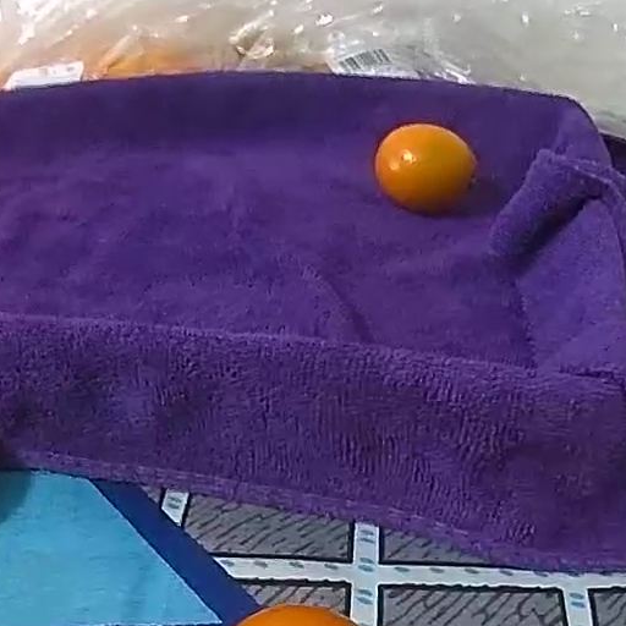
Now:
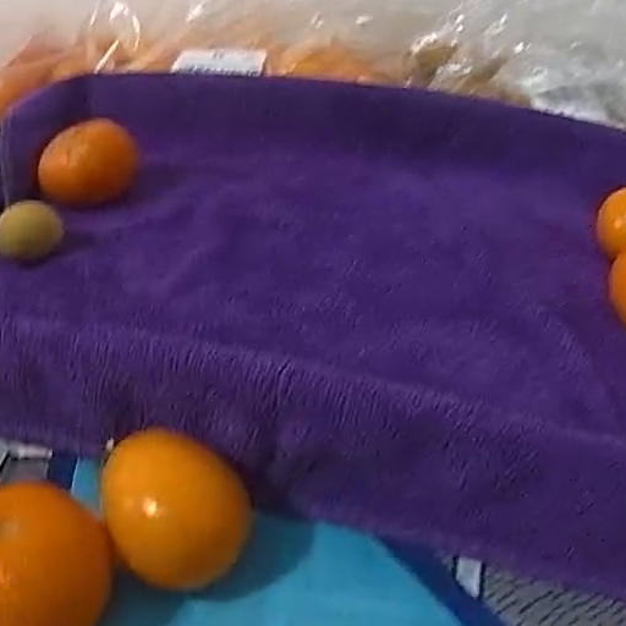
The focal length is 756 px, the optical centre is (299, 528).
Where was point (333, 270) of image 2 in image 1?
[105, 248]
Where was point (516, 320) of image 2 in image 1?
[273, 267]
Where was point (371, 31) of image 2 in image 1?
[192, 29]
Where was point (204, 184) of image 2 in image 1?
[14, 189]
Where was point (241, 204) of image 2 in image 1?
[39, 203]
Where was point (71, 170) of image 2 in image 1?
out of view
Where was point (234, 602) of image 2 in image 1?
out of view
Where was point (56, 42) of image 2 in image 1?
out of view
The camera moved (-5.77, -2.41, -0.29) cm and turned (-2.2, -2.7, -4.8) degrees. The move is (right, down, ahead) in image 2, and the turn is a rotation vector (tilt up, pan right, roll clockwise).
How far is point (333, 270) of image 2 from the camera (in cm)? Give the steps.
In image 1: (105, 248)
Lens distortion: too large to triangulate
Depth ≈ 24.0 cm
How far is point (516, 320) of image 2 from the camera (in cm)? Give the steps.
In image 1: (273, 267)
Lens distortion: too large to triangulate
Depth ≈ 22.0 cm
